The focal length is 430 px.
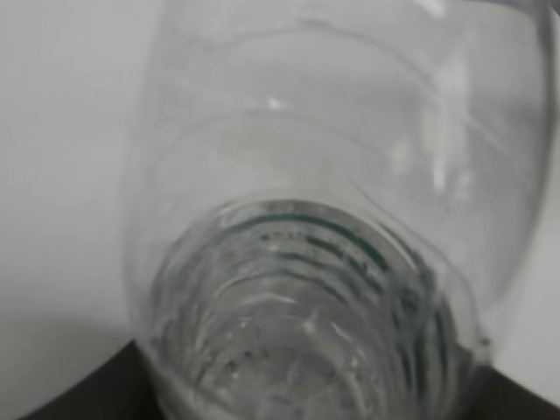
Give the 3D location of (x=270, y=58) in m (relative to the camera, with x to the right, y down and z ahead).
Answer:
(-0.008, -0.092, 0.282)

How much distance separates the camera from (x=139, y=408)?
0.225ft

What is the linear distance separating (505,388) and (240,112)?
204 mm

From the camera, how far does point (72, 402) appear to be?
7.0cm

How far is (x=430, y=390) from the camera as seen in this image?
0.074 m

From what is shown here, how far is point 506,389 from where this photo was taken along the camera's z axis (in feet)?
0.239

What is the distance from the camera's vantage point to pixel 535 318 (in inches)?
6.80

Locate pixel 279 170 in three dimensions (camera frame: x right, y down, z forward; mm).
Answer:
(-2, -15, 225)

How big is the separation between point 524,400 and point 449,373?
0.54 inches

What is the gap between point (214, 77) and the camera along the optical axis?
263 mm

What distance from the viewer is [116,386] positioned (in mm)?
75

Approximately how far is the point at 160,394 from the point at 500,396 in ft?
0.184

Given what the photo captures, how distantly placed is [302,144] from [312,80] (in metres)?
0.059

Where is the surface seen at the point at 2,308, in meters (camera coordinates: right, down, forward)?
(-0.090, 0.035, 0.139)

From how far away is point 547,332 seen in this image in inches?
6.68

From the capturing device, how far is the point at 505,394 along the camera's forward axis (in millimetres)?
72
